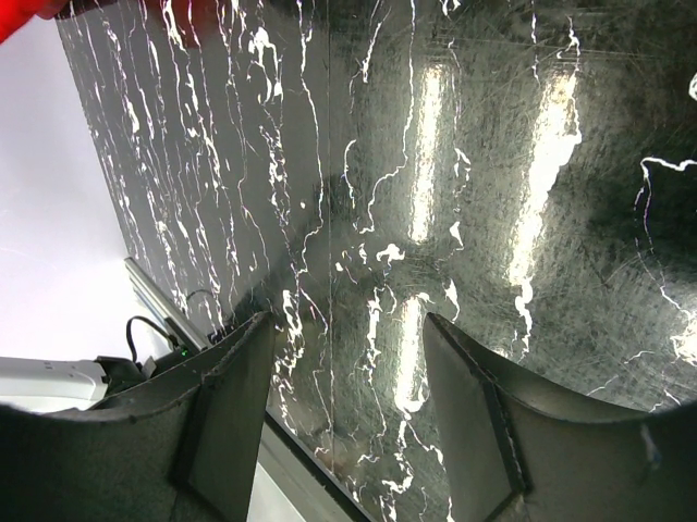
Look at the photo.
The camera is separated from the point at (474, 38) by 160 mm.
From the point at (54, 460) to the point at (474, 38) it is 175 mm.
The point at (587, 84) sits 137 mm from the camera.
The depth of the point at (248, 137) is 310 mm.
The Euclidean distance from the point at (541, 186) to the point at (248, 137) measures 219 mm.
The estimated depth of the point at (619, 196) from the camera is 142 mm.
